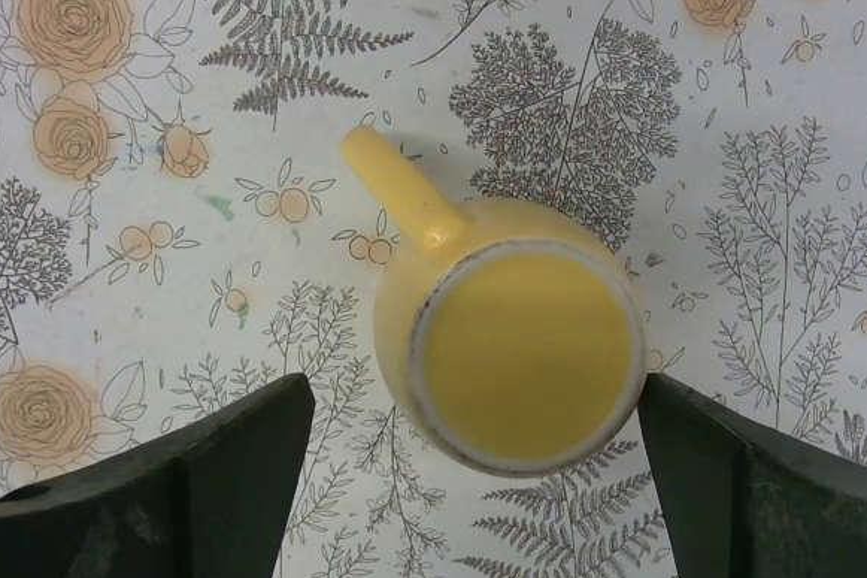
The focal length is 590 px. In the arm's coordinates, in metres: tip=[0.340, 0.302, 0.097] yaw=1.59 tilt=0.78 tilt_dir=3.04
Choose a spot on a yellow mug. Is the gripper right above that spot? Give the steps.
Yellow mug: at (509, 323)
Where the gripper would land: (470, 391)
Offset right in the image: about 0.007 m
Offset up in the image: about 0.019 m
Image right, in the arm's axes = (cos(yaw), sin(yaw)) = (cos(1.59), sin(1.59)) = (-0.019, 1.000)
Image up, in the arm's axes = (-sin(yaw), cos(yaw)) = (-1.000, -0.019)
Move = offset right * image right + offset up * image up = 0.007 * (-0.019, 1.000) + 0.019 * (-1.000, -0.019) = (-0.019, 0.007) m
New position = tip + move = (0.340, 0.302) + (-0.019, 0.007) = (0.321, 0.309) m
Distance to move = sqrt((-0.019)^2 + 0.007^2) = 0.02025 m
Lined up (within 0.02 m)? 0.02025 >= 0.02, so no
